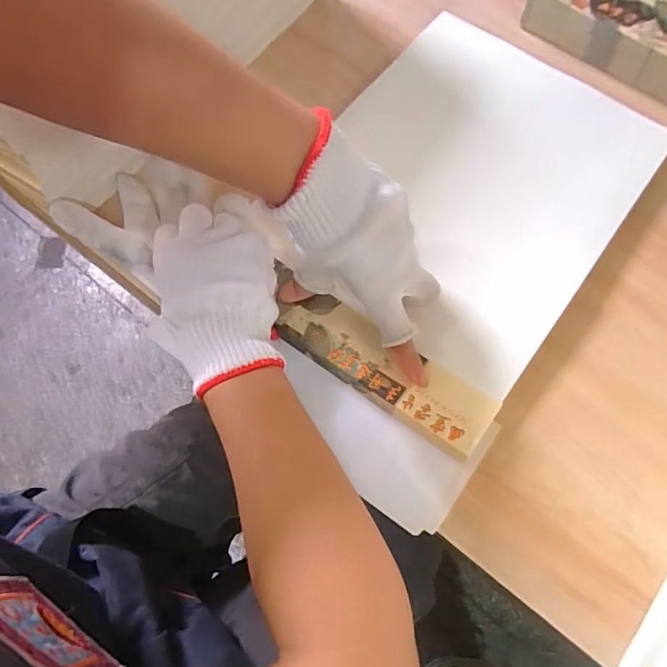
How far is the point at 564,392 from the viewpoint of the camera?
354 millimetres

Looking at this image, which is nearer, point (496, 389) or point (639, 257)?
point (496, 389)

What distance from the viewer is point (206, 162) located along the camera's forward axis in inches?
10.46

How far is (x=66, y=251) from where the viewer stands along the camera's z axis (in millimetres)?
1409

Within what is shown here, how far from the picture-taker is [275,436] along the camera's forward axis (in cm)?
26.6

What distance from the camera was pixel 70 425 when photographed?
47.83 inches

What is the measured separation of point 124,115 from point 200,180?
19.1 centimetres

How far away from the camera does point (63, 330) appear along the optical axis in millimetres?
1307

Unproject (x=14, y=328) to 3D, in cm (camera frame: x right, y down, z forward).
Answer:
(-84.1, 0.0, 130.9)

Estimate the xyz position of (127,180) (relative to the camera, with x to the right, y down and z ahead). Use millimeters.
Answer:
(-171, -124, 427)

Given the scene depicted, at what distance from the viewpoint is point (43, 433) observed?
120.6cm

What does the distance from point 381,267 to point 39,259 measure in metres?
1.40

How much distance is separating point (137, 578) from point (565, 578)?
34.3 cm

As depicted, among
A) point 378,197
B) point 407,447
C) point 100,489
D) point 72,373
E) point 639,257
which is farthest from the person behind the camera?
point 72,373

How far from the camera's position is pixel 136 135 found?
0.821ft

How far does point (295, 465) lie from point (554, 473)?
0.20 m

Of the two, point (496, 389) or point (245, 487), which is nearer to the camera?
point (245, 487)

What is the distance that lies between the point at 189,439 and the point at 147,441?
2.03 inches

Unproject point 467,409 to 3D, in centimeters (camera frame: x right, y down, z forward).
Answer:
(9.8, 5.8, 32.8)

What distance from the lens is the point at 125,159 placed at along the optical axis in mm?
409

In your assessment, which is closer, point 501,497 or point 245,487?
point 245,487

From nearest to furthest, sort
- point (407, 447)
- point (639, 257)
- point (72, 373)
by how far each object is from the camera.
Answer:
point (407, 447) < point (639, 257) < point (72, 373)

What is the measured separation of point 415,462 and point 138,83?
0.27 meters
